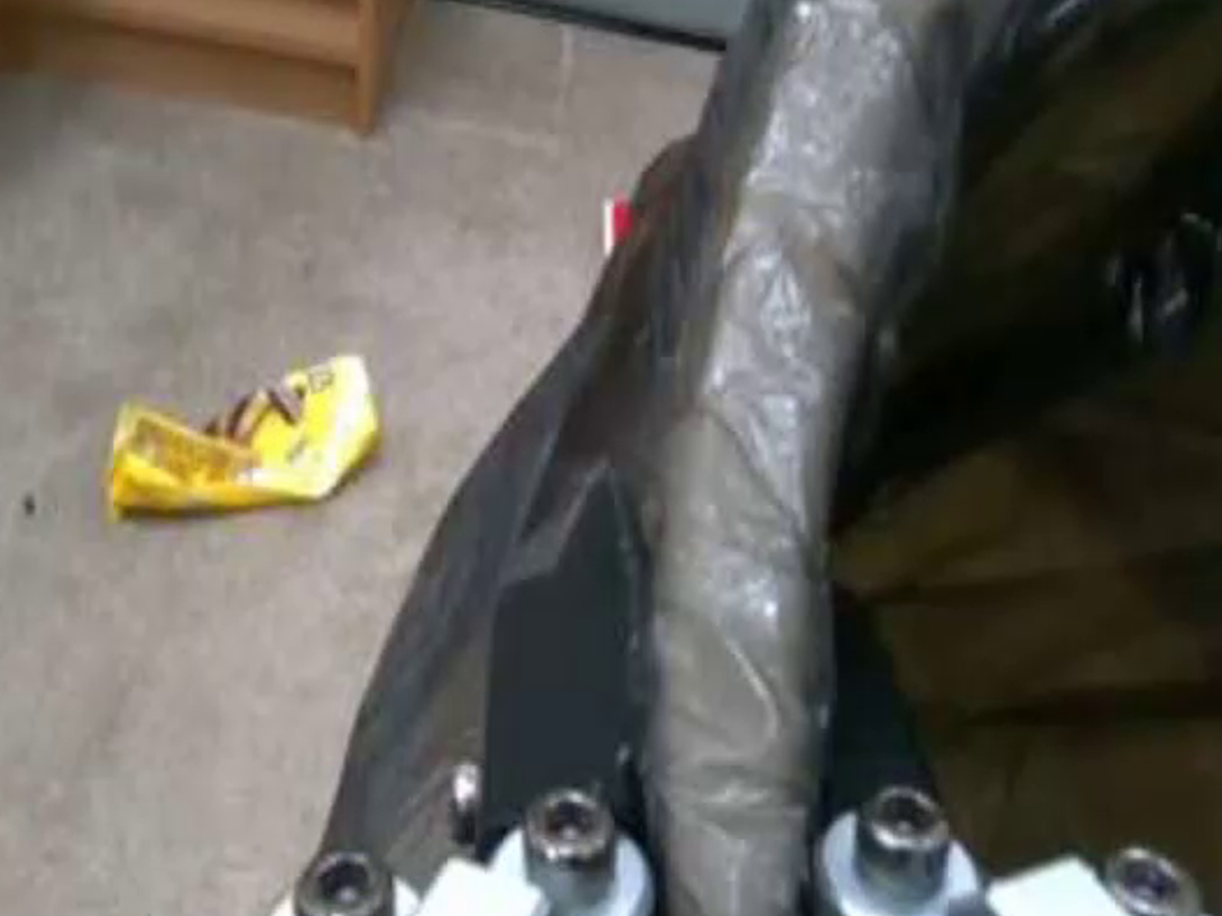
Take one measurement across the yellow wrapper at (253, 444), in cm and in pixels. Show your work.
Real size ≈ 17.9 cm
Opposite edges: (111, 477), (375, 417)
Size in pixels = √((375 - 111)² + (477 - 417)²) = 271 px
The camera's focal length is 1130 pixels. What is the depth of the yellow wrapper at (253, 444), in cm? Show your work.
Distance = focal length · real size / size in pixels = 1130 · 17.9 / 271 = 74.6 cm
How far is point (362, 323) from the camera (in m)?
0.92
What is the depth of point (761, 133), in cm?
12.2
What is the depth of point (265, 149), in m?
1.06
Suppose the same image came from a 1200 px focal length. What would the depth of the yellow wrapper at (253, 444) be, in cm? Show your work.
Distance = focal length · real size / size in pixels = 1200 · 17.9 / 271 = 79.3 cm
